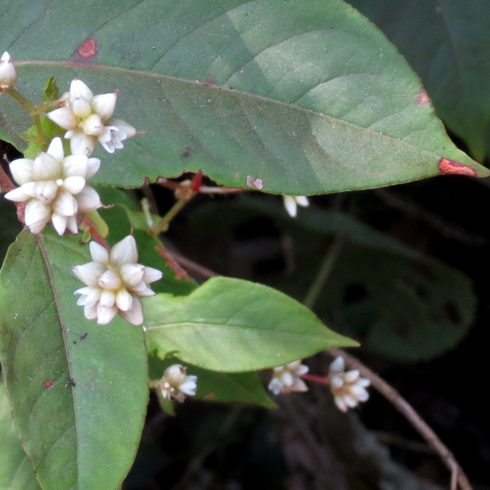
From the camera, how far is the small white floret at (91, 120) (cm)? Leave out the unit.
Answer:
14.5
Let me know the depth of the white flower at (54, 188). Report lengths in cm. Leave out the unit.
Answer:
14.2
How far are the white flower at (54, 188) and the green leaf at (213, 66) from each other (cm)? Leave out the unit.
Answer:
3.8
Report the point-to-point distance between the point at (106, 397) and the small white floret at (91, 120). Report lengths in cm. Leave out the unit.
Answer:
4.2
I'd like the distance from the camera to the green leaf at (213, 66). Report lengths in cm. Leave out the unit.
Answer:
16.4
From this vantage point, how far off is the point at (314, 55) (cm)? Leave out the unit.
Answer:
16.2
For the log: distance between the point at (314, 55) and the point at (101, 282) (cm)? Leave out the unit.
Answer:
5.2
